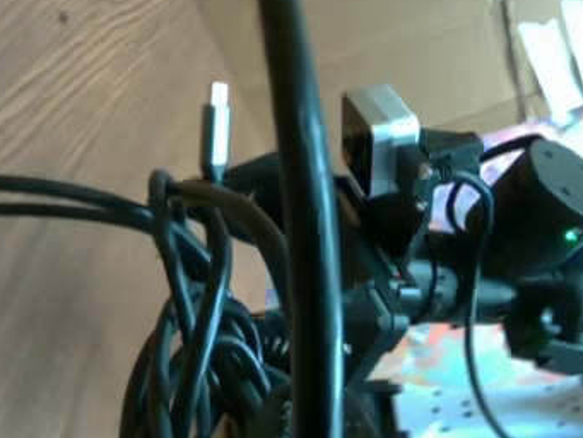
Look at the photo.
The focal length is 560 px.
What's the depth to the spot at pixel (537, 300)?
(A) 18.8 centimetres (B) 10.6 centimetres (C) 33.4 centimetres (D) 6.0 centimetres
C
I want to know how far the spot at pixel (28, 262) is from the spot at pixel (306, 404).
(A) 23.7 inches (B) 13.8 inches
B
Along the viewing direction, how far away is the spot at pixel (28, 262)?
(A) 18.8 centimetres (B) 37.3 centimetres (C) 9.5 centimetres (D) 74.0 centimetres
B
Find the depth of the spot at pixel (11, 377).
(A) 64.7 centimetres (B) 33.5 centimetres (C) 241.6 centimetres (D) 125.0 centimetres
B
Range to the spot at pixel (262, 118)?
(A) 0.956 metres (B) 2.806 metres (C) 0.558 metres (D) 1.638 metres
A
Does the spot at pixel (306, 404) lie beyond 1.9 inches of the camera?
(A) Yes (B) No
A
